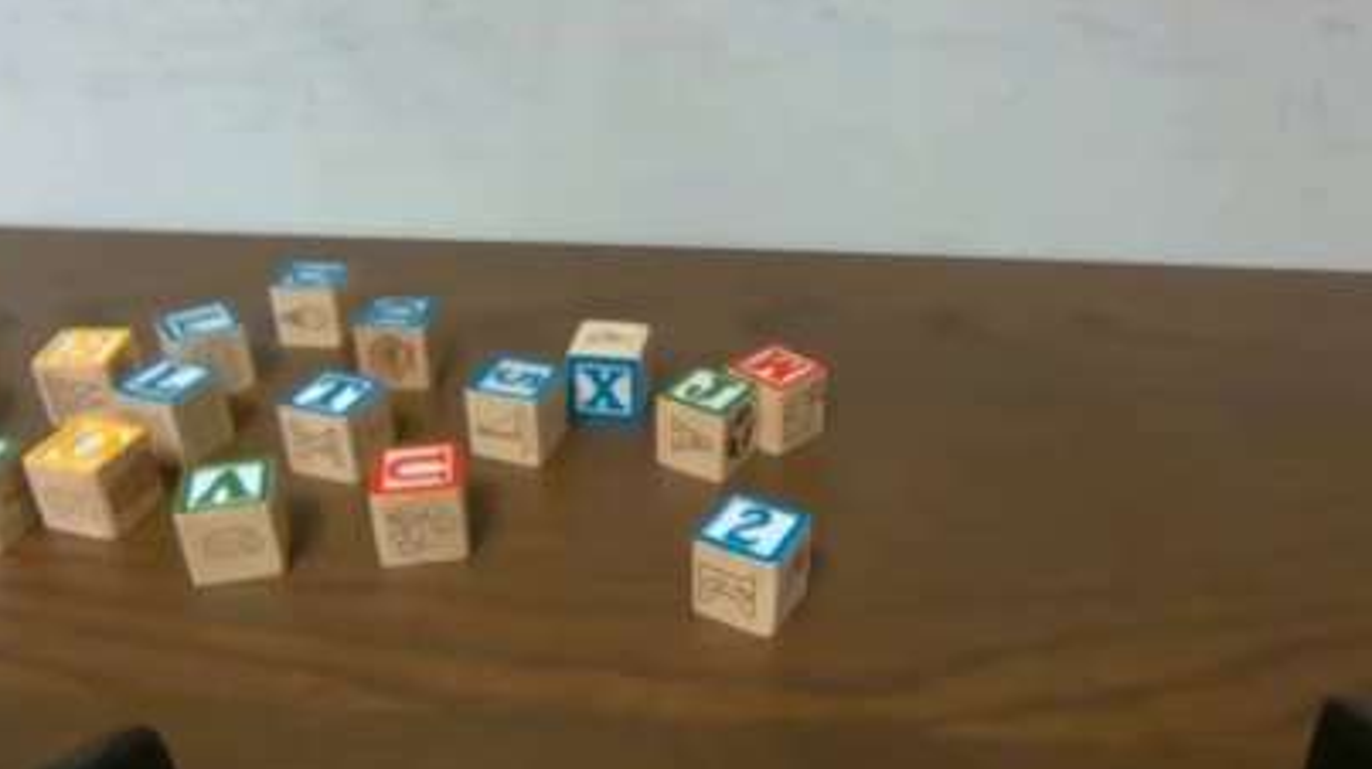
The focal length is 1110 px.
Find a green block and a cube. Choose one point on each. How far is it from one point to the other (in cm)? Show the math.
Green block: at (226, 484), depth ~ 36.6 cm
Cube: at (754, 535), depth ~ 34.7 cm
Difference across the image ~ 17.5 cm
Depth difference = 36.6 - 34.7 = 1.9 cm
Total distance = sqrt(difference across the image**2 + depth difference**2) = sqrt(17.5**2 + 1.9**2) = 17.6 cm
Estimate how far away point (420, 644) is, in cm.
34.8
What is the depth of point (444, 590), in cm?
37.0
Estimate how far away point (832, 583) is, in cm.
37.6
